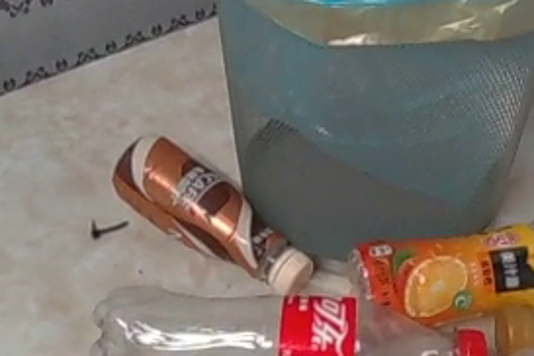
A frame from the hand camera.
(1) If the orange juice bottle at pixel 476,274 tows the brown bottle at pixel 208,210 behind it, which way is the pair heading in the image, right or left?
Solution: right
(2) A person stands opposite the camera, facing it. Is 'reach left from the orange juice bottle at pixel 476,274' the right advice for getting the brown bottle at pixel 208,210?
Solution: no
